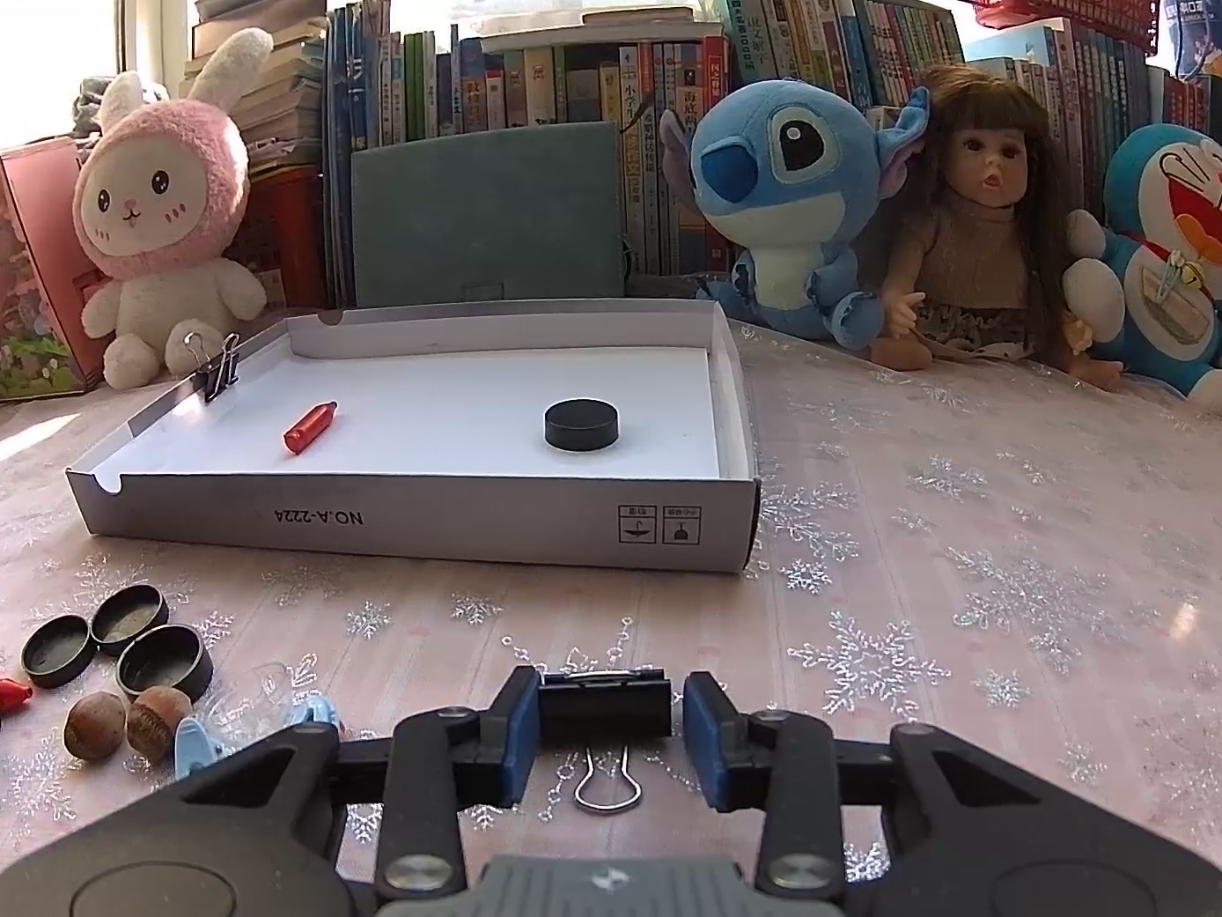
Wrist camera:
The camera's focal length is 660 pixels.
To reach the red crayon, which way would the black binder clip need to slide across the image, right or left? left
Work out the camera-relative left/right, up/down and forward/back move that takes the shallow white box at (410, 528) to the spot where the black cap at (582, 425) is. 6 centimeters right, then 4 centimeters up, then 7 centimeters forward
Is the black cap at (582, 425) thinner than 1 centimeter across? no
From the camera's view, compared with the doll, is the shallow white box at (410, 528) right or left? left
